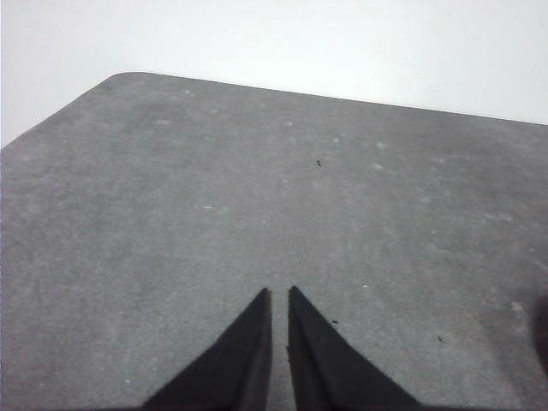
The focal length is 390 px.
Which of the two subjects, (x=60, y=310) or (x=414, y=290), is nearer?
(x=60, y=310)

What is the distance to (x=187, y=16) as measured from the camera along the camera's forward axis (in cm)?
63.4

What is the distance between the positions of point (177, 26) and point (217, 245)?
1.554 ft

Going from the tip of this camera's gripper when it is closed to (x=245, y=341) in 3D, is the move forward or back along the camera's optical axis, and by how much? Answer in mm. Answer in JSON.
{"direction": "back", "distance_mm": 35}

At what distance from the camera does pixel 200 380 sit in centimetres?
7.4

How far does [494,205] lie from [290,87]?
0.399 meters

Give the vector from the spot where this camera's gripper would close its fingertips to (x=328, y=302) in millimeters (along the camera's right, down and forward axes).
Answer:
(34, 41, 161)

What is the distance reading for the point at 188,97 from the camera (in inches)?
24.22

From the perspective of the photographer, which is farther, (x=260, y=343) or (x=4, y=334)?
(x=4, y=334)

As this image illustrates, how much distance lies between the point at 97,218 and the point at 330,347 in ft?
0.978

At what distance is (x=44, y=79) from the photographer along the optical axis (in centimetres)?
68.9

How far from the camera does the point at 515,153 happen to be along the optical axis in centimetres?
58.2

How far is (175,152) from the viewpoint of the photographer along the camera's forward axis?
0.450m

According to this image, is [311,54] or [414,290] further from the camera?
[311,54]

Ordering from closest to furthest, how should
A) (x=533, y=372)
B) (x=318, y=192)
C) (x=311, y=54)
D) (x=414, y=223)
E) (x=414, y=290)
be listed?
(x=533, y=372) < (x=414, y=290) < (x=414, y=223) < (x=318, y=192) < (x=311, y=54)

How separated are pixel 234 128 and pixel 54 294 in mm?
328

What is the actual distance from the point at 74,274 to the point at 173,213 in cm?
9.8

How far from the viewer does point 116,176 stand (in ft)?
1.282

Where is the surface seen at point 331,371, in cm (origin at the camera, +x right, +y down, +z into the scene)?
(1.0, 3.2, 7.6)

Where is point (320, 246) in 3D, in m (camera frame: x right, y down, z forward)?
(0.035, 0.035, 0.339)

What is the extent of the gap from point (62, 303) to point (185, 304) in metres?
0.077

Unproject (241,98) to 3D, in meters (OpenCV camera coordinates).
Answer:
(-0.064, -0.178, 0.642)

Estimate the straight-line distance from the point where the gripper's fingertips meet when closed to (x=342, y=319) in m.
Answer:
0.163

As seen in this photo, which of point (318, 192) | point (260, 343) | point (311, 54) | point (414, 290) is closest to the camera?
point (260, 343)

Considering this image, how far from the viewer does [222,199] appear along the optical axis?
38.0cm

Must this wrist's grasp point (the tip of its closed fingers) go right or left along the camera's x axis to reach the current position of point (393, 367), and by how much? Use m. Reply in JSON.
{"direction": "right", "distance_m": 0.070}

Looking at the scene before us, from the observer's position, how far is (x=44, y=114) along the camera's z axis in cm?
72.5
